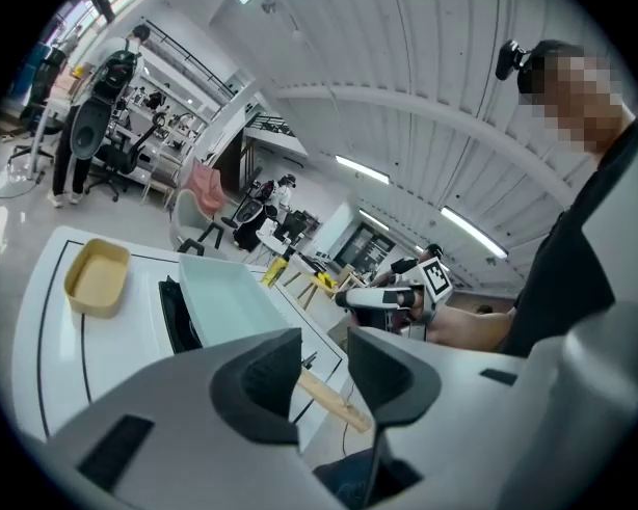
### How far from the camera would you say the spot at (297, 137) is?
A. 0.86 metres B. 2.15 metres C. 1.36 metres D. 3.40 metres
D

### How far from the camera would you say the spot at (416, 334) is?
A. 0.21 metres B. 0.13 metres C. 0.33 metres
A

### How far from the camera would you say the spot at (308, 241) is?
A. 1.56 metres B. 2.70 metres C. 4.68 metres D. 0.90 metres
C

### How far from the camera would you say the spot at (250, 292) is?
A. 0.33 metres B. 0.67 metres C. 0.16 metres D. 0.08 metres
A

